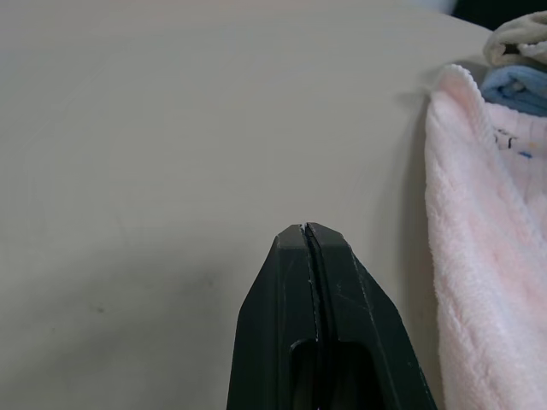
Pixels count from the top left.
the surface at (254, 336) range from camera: 60 mm.
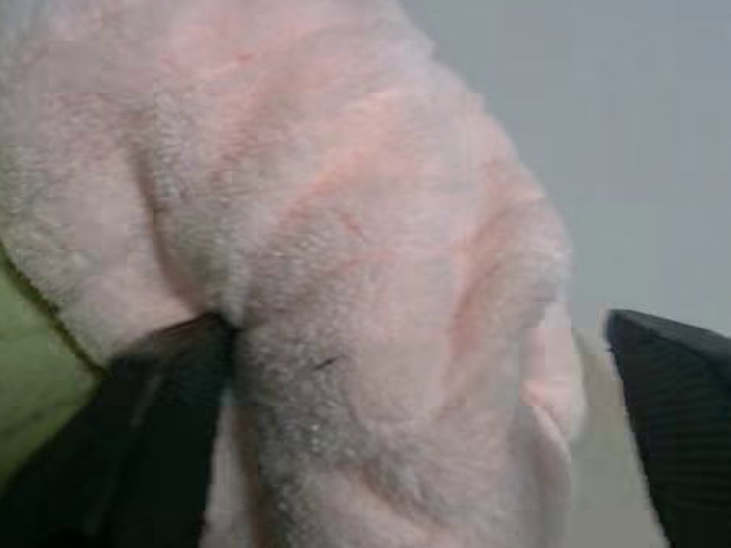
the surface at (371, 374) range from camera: 81 mm.
